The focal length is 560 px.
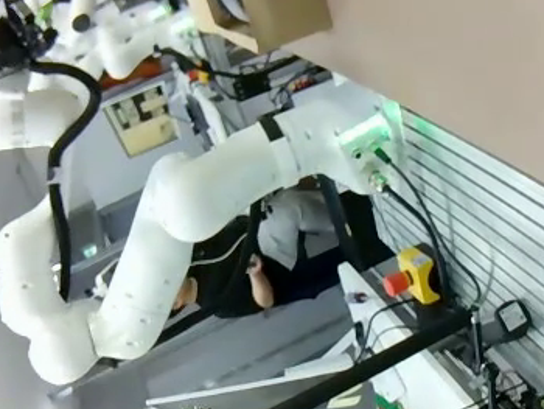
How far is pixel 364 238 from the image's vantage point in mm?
2555

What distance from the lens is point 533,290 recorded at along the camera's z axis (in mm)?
672

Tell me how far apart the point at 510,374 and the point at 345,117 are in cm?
47.8

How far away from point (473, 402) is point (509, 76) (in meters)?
0.604

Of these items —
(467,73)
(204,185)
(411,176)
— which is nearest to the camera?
(467,73)

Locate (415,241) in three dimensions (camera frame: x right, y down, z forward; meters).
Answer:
(0.259, 0.065, 0.998)

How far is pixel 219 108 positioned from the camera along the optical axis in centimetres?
272.0

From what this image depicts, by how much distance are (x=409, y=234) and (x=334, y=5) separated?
558 mm

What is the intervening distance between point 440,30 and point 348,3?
0.154 meters

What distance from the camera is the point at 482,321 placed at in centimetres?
80.1

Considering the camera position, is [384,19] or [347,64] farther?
[347,64]

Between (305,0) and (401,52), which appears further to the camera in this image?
(305,0)

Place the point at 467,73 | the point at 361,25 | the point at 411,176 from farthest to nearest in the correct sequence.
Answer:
the point at 411,176, the point at 361,25, the point at 467,73

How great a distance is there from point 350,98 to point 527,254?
38.9 centimetres

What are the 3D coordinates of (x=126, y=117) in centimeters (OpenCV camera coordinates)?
(-82.8, -50.2, 313.2)

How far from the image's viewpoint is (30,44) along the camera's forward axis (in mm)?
809

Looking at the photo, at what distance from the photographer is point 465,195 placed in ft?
2.501

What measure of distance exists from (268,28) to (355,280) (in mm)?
680

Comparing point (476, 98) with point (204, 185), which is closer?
point (476, 98)

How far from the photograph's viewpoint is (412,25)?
0.432 metres

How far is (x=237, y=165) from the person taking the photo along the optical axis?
33.77 inches

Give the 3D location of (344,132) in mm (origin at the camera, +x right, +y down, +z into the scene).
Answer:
(112, -114, 882)

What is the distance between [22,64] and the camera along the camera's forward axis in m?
0.831
